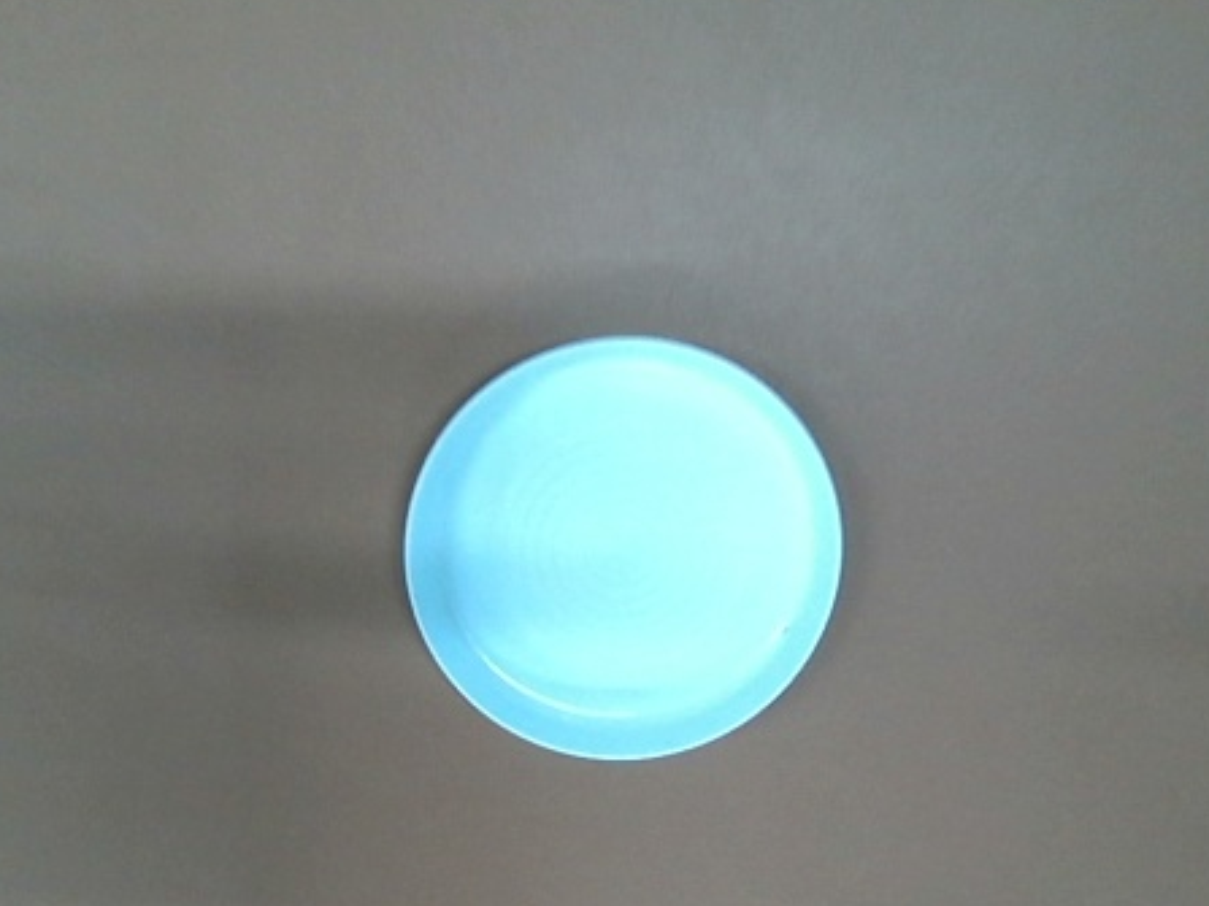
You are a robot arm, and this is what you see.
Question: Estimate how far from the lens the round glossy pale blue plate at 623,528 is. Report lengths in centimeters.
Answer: about 45.9 centimeters

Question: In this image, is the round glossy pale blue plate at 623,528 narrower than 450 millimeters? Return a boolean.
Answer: true

